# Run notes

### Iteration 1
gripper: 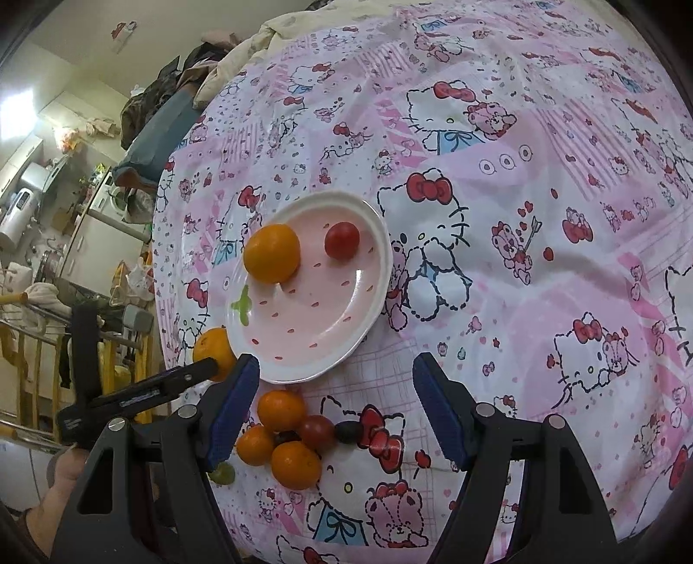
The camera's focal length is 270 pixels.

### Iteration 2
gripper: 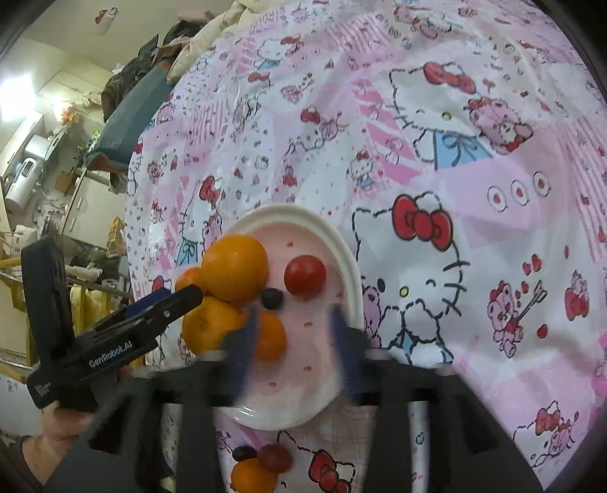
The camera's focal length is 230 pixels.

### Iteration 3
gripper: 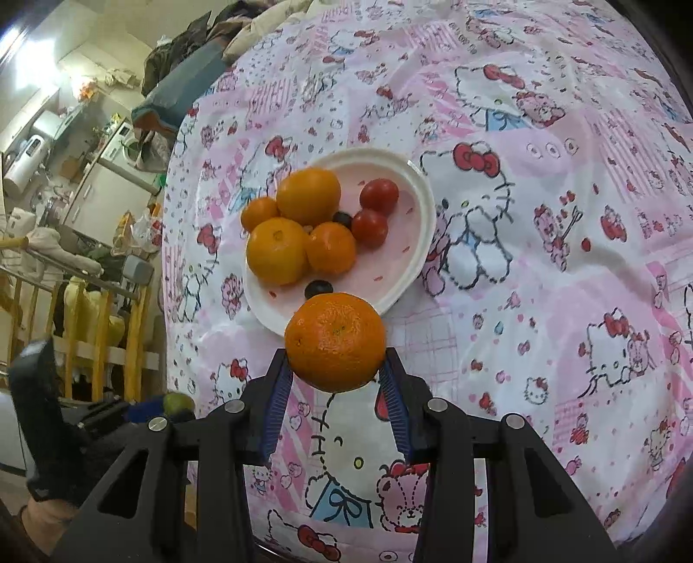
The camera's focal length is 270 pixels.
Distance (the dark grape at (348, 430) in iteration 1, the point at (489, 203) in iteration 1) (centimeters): 21.4
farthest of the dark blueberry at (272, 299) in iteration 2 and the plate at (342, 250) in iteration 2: dark blueberry
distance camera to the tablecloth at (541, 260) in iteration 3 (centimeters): 15.6
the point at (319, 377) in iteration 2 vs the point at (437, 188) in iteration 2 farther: point at (319, 377) in iteration 2
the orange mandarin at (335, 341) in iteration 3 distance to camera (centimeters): 10.3
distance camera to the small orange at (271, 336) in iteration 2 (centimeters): 17.1
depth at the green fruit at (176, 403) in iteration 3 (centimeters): 18.2
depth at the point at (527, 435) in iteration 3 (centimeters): 5.3
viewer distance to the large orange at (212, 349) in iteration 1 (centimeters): 25.7
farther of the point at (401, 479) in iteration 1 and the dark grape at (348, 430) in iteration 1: dark grape at (348, 430) in iteration 1
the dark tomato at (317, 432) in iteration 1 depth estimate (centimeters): 19.2
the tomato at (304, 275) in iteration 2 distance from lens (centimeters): 16.9
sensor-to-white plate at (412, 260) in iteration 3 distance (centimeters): 18.8
